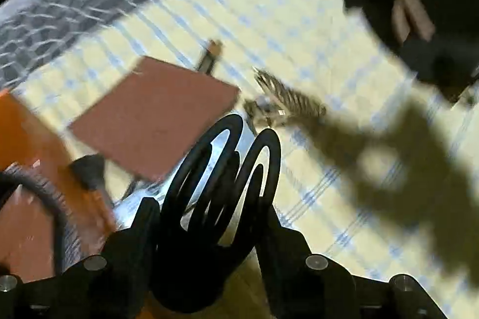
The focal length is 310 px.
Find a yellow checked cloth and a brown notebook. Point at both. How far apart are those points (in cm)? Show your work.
Yellow checked cloth: pixel (409, 183), depth ≈ 24.7 cm
Brown notebook: pixel (145, 125), depth ≈ 27.9 cm
Difference in the image plane ≈ 26.2 cm
Depth difference = 27.9 - 24.7 = 3.2 cm
Total distance = √(difference in the image plane² + depth difference²) = √(26.2² + 3.2²) = 26.4 cm
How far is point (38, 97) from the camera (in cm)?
32.0
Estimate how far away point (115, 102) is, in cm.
29.8
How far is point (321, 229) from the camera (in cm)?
24.0
